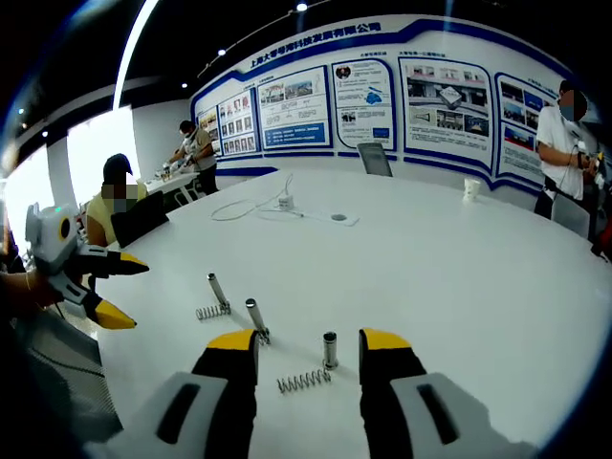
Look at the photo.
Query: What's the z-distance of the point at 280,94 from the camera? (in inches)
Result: Roughly 87 in
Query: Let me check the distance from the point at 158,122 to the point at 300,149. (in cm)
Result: Roughly 355 cm
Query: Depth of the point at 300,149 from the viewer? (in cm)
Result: Roughly 250 cm
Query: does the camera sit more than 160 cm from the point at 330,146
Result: Yes
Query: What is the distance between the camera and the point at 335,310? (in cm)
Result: Roughly 25 cm
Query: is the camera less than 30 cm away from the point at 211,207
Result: No
